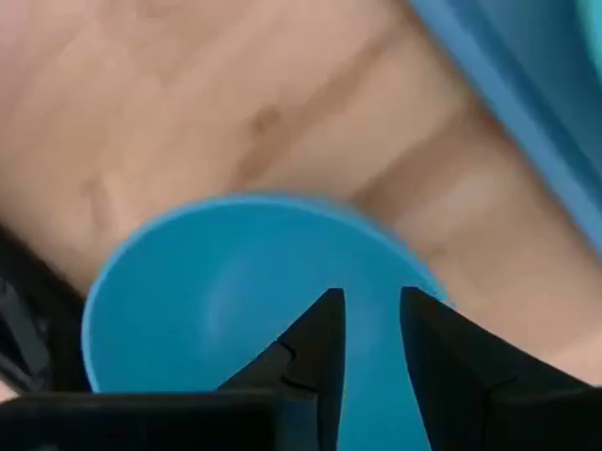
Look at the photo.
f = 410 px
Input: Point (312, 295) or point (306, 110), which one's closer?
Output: point (306, 110)
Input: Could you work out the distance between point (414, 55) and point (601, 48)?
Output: ~68 millimetres
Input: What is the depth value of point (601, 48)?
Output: ~130 millimetres
